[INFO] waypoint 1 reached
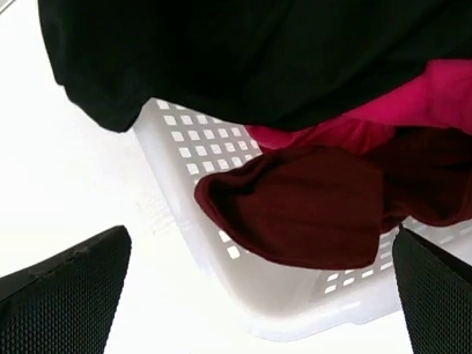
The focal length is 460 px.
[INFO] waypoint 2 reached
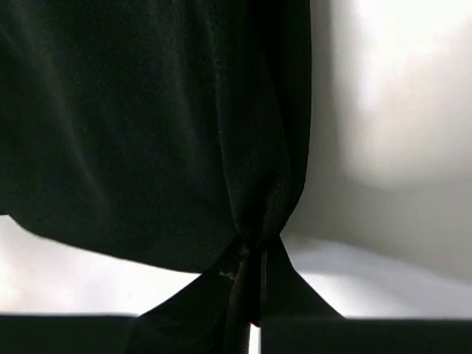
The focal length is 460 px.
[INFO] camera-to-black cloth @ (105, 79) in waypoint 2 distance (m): 0.16
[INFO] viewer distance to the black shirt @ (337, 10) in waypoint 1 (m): 0.25
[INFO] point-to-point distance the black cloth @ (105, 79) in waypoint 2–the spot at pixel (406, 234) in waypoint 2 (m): 0.11
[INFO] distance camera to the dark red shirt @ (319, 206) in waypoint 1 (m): 0.22
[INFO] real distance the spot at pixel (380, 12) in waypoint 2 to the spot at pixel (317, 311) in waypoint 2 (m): 0.07
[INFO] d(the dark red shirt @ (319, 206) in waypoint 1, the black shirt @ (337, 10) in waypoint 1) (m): 0.11
